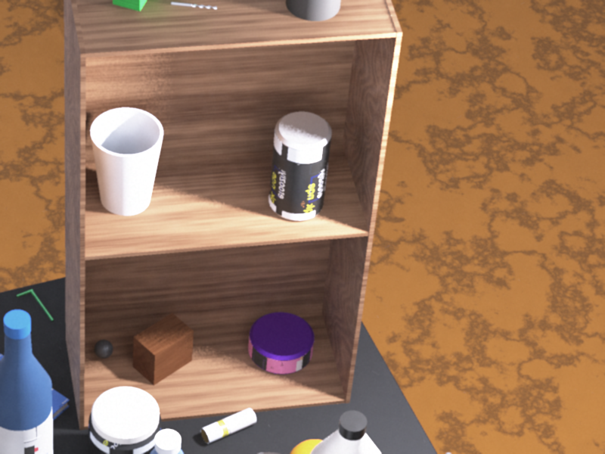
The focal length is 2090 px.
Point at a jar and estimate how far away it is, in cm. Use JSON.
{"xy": [123, 422], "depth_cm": 251.9}
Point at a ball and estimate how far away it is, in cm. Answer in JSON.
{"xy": [103, 349], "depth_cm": 269.9}
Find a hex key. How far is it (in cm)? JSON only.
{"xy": [38, 300], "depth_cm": 278.3}
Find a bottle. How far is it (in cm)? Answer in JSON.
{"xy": [23, 393], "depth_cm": 240.3}
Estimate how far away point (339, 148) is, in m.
2.58
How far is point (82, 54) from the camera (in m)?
2.20
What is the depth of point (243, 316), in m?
2.78
